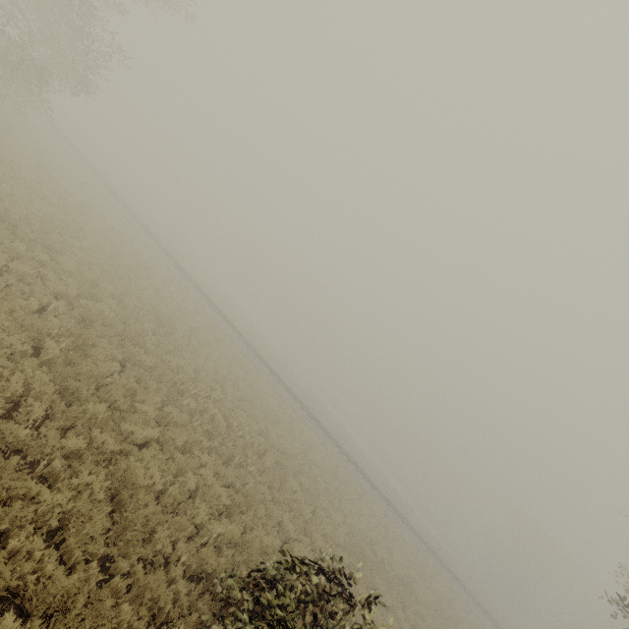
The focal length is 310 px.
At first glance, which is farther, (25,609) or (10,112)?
(10,112)

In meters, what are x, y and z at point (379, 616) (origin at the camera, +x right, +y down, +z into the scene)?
(2.35, 10.86, 11.30)

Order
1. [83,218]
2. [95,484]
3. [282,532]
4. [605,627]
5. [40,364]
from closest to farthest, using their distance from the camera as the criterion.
[95,484] → [40,364] → [282,532] → [83,218] → [605,627]

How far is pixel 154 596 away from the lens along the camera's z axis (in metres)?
4.96

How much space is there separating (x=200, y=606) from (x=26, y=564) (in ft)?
10.5

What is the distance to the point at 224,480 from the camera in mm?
9719

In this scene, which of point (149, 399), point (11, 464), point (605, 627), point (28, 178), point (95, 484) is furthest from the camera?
point (605, 627)

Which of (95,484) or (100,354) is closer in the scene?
(95,484)

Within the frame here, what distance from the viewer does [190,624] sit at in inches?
211

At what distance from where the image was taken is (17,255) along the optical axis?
9.77 meters

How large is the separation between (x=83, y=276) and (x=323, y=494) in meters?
15.1

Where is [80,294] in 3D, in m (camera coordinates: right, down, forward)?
(-8.29, -0.71, 11.12)

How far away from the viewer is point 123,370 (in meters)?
10.2

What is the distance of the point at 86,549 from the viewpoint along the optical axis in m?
5.17

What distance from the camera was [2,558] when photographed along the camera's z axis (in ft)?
13.7

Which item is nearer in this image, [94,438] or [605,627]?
[94,438]

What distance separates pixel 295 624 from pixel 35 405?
5.92 meters

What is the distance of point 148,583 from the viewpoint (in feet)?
17.9

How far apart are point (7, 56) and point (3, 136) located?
376 centimetres
